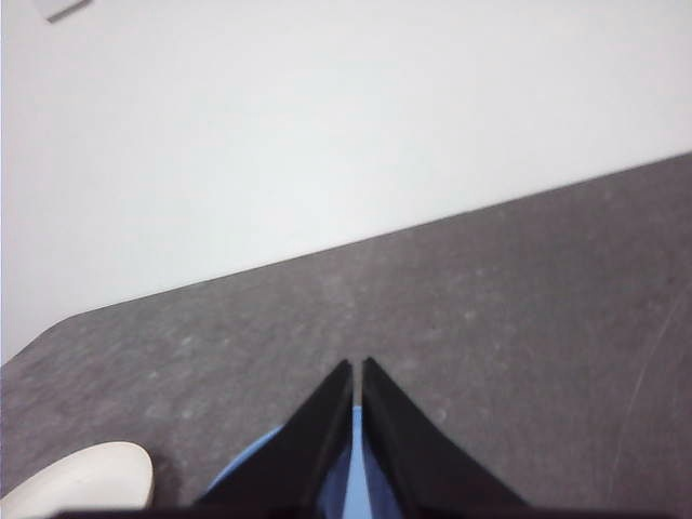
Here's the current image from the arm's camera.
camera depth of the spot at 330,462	8.4 centimeters
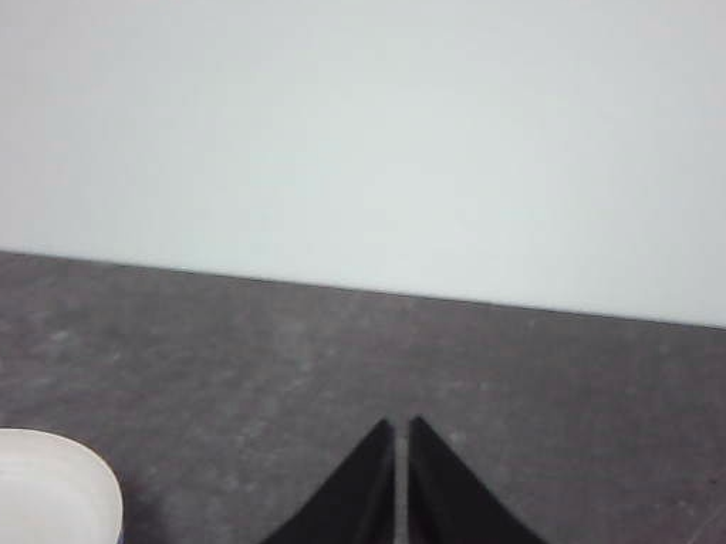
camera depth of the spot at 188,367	60.4 centimeters
